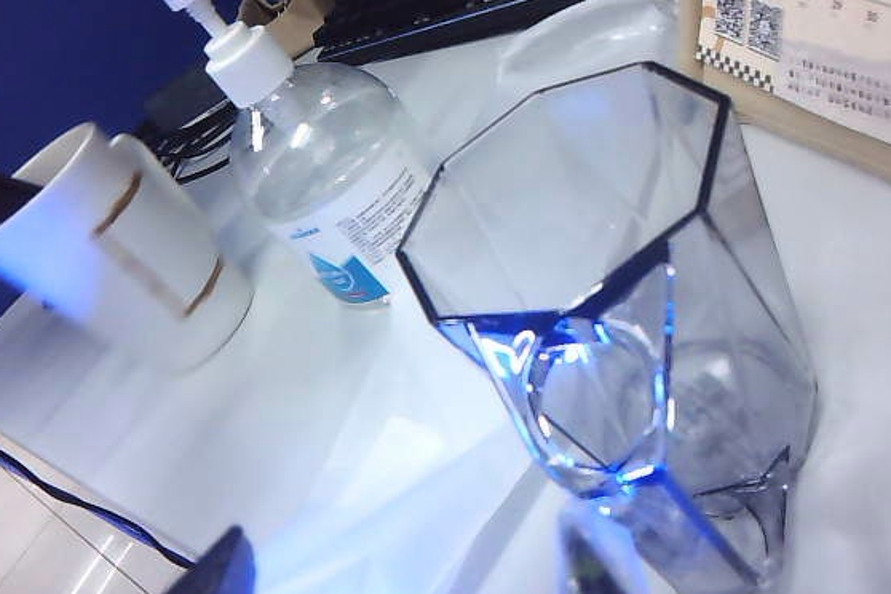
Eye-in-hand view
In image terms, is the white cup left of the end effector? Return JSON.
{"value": true}

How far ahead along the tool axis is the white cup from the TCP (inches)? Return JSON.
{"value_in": 9.2}

